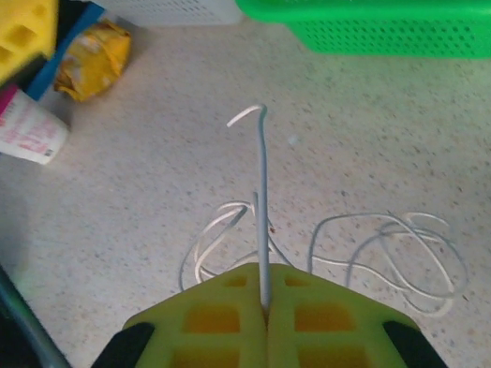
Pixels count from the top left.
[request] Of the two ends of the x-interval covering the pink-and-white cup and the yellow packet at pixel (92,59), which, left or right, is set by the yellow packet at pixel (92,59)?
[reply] Right.
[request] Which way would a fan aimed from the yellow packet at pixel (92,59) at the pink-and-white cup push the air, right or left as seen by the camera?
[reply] Left.
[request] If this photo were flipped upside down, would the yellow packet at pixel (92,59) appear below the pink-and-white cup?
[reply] Yes.
